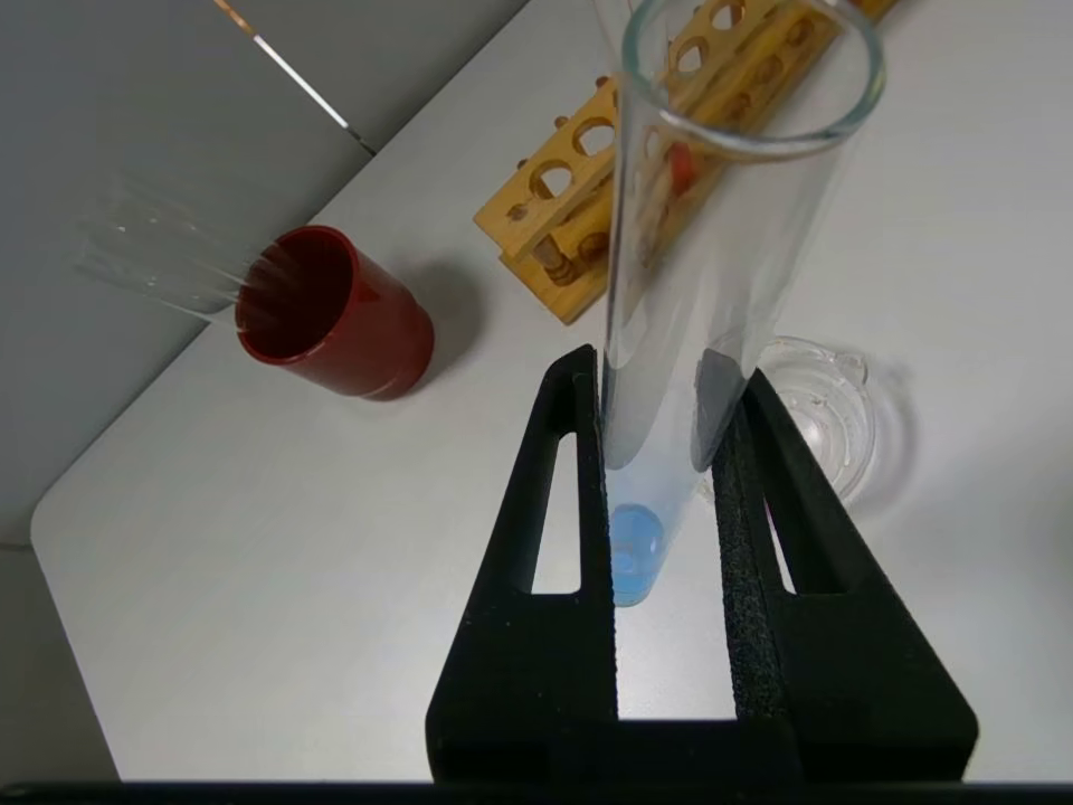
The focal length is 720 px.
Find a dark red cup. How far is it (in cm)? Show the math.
Position in the image: (360, 353)
Endpoints: (248, 275), (431, 349)
Span in pixels = √((431 - 248)² + (349 - 275)²) = 197 px
Actual span ≈ 11.1 cm
Distance from the camera = focal length × actual span / span in pixels = 720 × 11.1 / 197 = 40.6 cm
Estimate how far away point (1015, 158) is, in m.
0.370
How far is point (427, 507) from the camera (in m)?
0.427
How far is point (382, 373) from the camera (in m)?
0.424
